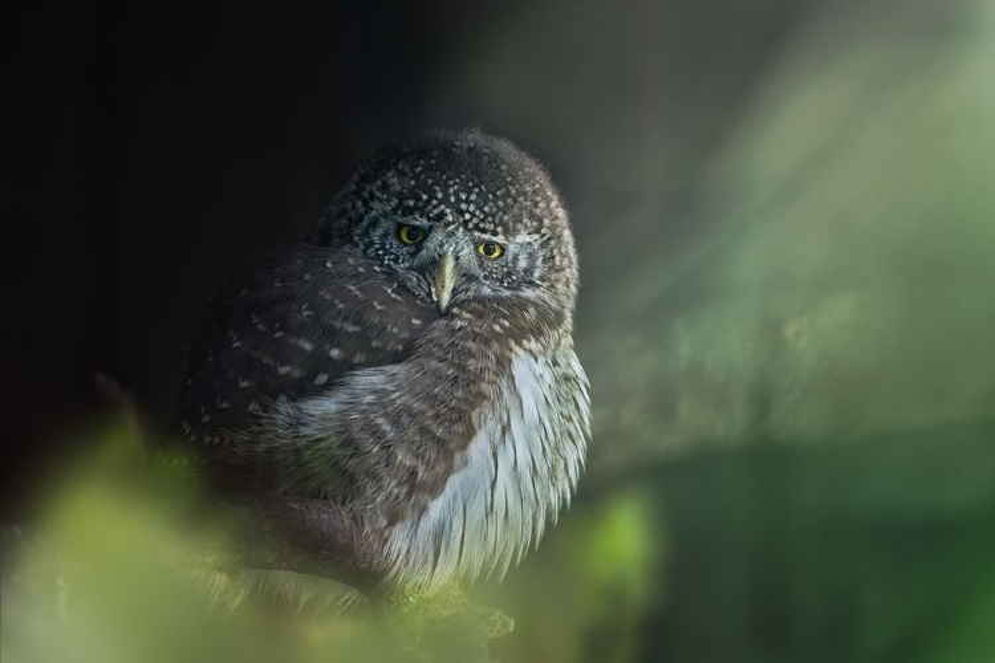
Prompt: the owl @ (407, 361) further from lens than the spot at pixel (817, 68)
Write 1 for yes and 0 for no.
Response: 0

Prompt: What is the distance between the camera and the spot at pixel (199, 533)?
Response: Depth: 30.7 cm.

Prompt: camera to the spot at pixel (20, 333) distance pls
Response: Looks like 31.2 cm.

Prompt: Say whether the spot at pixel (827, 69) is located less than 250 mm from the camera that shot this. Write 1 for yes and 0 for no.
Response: 0

